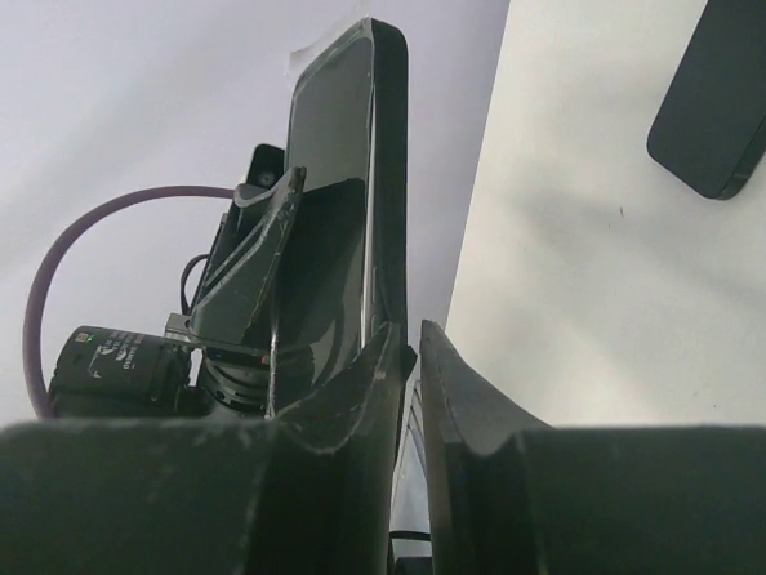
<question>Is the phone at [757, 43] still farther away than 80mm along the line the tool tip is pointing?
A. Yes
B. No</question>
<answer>A</answer>
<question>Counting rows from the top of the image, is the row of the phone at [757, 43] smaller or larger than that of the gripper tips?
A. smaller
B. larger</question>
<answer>A</answer>
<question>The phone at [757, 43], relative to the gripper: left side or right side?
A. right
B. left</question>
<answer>A</answer>
